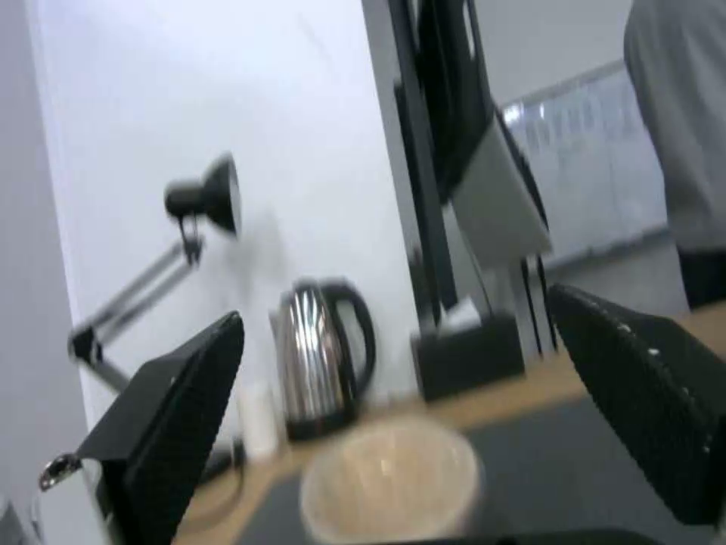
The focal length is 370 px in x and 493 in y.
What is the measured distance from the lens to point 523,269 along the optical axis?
100.25 inches

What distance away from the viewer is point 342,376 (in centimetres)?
74.1

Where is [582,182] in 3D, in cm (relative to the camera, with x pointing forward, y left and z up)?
(248.6, -150.9, 47.7)

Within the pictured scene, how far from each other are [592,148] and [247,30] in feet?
7.987

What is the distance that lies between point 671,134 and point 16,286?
1.708m

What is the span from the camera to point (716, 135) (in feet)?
3.060

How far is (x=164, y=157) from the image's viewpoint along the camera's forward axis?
3.025 ft

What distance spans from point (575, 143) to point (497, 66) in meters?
0.710

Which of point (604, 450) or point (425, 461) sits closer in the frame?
point (425, 461)

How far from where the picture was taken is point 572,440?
0.432 meters

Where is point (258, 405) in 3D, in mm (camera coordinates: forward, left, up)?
(702, 199, -187)

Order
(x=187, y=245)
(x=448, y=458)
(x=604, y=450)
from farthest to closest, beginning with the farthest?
(x=187, y=245) → (x=604, y=450) → (x=448, y=458)

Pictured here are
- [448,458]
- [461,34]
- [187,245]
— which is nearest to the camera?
[448,458]

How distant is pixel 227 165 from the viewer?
0.673 meters

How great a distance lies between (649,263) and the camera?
2.639 metres

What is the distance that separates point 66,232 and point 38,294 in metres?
0.144

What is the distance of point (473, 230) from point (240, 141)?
141.7cm

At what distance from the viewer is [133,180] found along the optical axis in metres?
0.932

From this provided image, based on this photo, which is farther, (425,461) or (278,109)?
(278,109)

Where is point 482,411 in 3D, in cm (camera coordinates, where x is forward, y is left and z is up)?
(60.0, -19.7, -16.8)

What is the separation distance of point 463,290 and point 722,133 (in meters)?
2.001

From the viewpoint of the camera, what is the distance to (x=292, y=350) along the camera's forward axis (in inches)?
28.42

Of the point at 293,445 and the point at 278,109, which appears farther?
the point at 278,109
